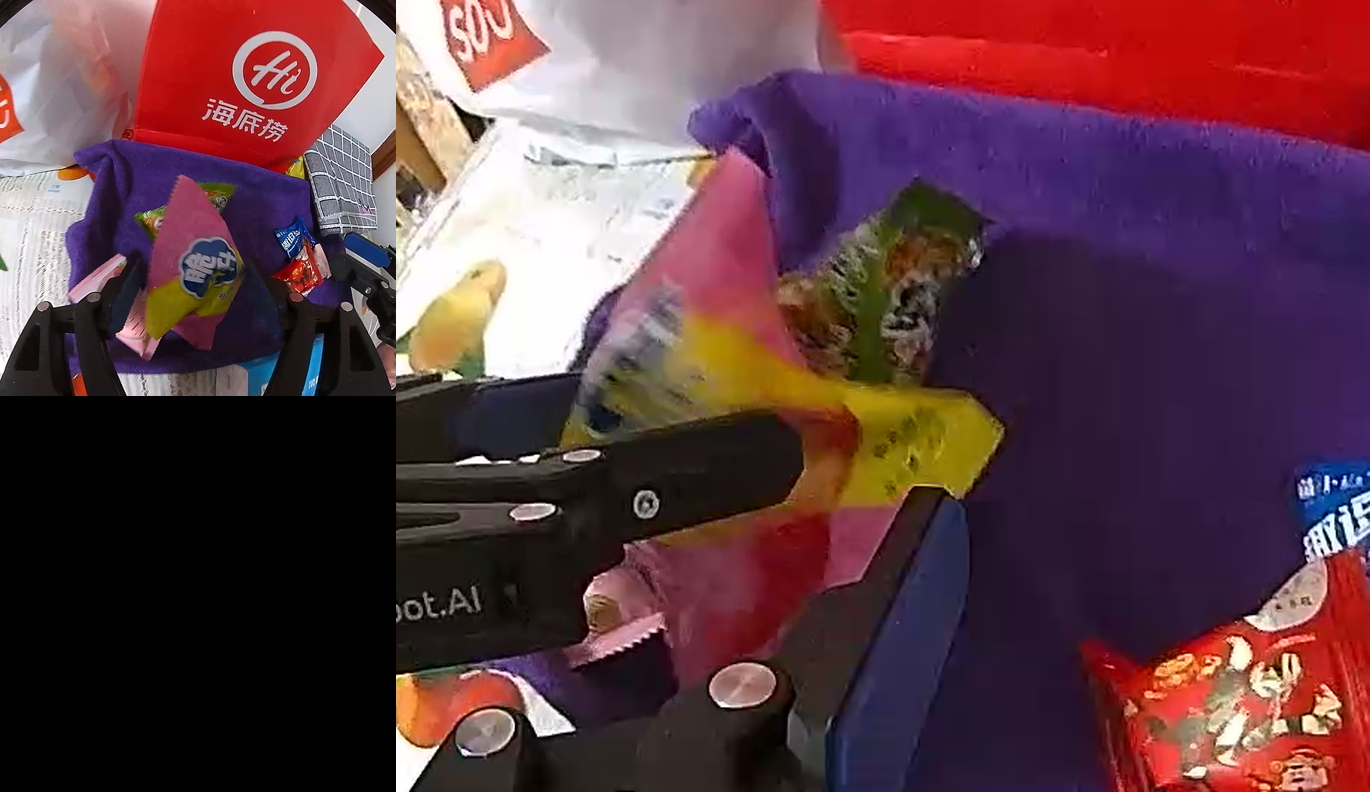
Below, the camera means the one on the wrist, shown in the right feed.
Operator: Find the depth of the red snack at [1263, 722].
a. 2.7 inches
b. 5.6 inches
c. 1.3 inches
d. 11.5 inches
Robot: b. 5.6 inches
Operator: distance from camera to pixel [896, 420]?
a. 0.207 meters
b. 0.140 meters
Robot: a. 0.207 meters
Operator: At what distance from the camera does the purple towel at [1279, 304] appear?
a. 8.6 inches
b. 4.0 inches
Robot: a. 8.6 inches
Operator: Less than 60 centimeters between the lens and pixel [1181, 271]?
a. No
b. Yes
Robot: b. Yes
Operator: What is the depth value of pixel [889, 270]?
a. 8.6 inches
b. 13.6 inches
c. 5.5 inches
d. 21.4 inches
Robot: a. 8.6 inches
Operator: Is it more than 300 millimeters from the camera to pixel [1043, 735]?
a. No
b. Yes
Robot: a. No
